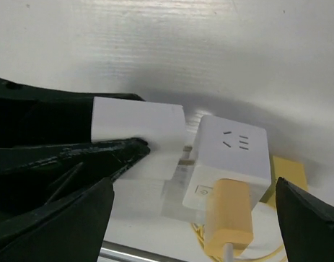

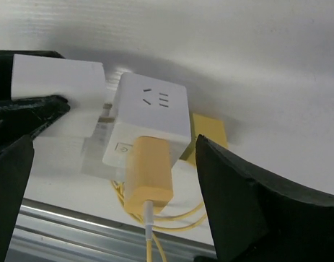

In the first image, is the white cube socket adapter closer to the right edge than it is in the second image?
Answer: Yes
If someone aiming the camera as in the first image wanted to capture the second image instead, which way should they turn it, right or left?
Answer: Right
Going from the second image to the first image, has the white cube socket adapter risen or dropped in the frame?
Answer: Dropped
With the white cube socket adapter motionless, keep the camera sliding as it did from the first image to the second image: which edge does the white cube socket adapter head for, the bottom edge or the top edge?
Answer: The top edge
